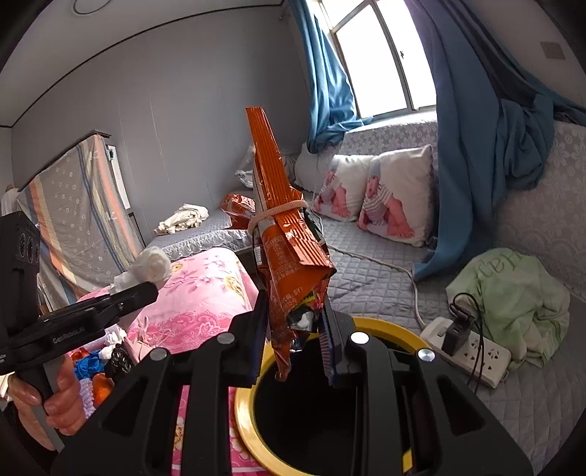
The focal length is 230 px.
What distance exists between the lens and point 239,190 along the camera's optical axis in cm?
221.7

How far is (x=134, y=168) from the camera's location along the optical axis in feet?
6.199

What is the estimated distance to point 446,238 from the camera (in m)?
0.560

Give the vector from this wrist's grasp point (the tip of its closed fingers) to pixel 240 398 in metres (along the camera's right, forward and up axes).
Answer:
(-0.066, 0.091, -0.162)

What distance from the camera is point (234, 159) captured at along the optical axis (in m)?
2.231

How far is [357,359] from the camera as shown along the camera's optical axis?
0.229 feet

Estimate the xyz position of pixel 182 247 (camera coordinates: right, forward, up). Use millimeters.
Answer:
(-744, 1385, -63)

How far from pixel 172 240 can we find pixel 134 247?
639 millimetres

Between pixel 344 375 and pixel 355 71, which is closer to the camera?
pixel 344 375

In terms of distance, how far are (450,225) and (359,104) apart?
5.354 feet

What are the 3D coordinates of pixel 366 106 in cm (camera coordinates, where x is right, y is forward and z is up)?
(64.5, 165.5, 115.2)

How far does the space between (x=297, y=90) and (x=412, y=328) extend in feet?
8.619

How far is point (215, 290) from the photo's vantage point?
0.489 meters

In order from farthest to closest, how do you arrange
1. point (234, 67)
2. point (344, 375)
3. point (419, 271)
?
point (234, 67) → point (419, 271) → point (344, 375)

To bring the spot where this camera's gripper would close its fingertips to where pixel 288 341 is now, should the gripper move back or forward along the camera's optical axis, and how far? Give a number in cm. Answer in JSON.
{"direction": "back", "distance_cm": 3.1}

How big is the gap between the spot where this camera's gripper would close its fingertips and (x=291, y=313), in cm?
4.2

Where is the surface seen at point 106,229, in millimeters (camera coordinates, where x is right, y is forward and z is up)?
(-1695, 1518, 77)

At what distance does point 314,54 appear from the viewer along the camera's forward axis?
141.7 centimetres

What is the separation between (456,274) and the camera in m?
0.487

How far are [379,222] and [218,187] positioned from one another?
1855mm

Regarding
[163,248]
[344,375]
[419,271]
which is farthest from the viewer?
[163,248]

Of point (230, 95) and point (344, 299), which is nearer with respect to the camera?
point (344, 299)

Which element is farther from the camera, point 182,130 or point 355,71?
point 182,130

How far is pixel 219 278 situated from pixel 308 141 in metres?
1.501

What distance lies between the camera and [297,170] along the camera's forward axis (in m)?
2.149

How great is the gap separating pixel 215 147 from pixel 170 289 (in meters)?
2.014

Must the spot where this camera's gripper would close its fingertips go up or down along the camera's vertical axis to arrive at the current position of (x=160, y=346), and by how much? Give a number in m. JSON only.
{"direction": "down", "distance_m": 0.155}
